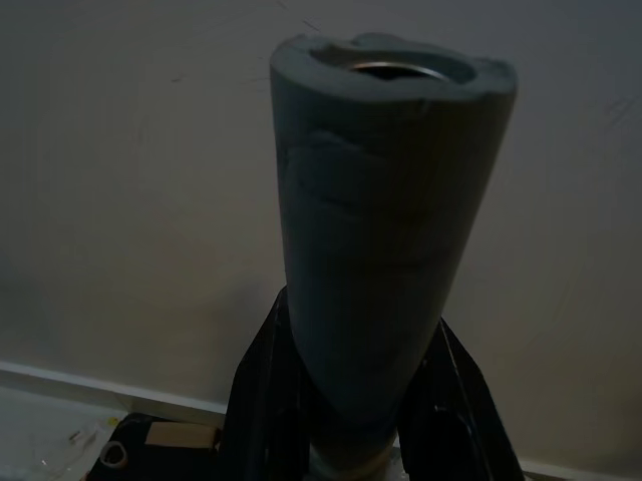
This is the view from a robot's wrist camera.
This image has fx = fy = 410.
**distance from camera to pixel 262,18, in cm? Reply in plain English.**
About 28.8cm from the camera.

**Range to pixel 80,449, in cm? Reply in plain English.**
Looks like 77.7cm.

**At what distance from the camera does pixel 111,378 appear, in cm? Reply in plain English.**
It's 77.3cm away.

**closest to cam between pixel 30,389 and pixel 437,383? Reply in plain English.**
The nearer one is pixel 437,383.

**Tell me the distance from the viewpoint to pixel 598,151. I need it in cm. Reply in plain English.**
29.9cm or so.

**i need the depth for pixel 379,455
I need it in cm. Reply in plain English.**
8.2cm from the camera.

